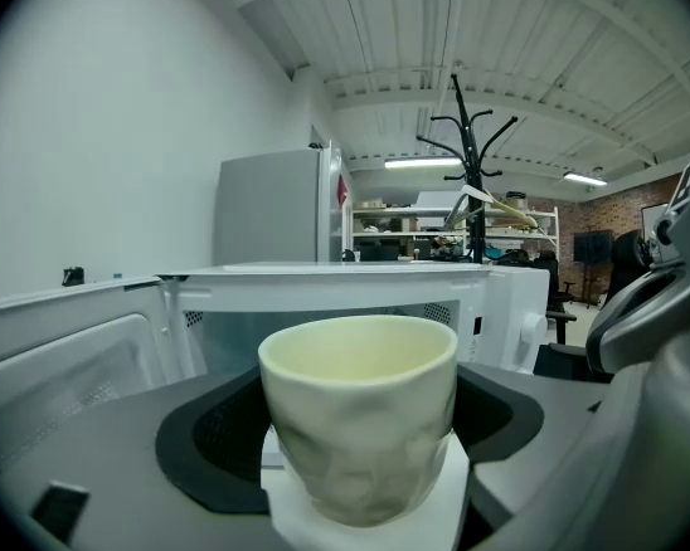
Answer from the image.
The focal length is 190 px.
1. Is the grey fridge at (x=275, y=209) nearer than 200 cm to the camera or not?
yes
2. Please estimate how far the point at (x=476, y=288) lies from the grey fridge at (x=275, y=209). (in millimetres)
About 760 mm, straight-line.
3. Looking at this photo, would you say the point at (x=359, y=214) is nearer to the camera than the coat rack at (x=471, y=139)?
no
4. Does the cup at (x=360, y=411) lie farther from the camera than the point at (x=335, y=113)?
no
